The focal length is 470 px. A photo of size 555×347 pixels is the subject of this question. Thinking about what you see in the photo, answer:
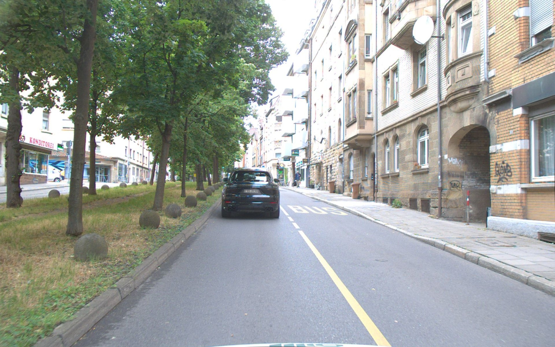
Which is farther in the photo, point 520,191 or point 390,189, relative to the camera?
point 390,189

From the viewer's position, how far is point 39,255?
7.29 metres

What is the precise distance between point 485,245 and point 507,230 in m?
2.99

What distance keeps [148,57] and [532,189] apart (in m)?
13.4

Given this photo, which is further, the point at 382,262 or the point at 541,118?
the point at 541,118

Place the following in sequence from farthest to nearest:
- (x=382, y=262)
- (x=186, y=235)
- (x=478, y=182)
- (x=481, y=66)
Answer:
(x=478, y=182), (x=481, y=66), (x=186, y=235), (x=382, y=262)

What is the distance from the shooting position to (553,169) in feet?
37.5

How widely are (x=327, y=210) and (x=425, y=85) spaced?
6416 mm

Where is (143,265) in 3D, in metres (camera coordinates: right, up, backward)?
(-2.03, -1.33, -6.85)

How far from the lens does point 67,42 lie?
9.08 meters

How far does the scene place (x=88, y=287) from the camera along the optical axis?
17.5ft

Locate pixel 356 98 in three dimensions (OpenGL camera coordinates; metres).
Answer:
(4.34, 4.00, -27.30)

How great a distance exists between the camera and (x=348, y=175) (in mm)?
32339

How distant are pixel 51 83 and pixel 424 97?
52.9 feet

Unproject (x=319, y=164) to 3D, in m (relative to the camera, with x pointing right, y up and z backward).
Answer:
(3.59, 0.62, -45.02)

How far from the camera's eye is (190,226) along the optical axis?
11.7 meters

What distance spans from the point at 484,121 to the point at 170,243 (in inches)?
391

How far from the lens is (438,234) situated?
12204 millimetres

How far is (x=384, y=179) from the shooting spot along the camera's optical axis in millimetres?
24031

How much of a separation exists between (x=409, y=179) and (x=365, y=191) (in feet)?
24.1

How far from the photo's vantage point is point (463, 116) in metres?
15.3

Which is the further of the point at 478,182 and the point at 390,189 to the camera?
the point at 390,189

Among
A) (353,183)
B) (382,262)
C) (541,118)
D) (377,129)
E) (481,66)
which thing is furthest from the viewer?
(353,183)
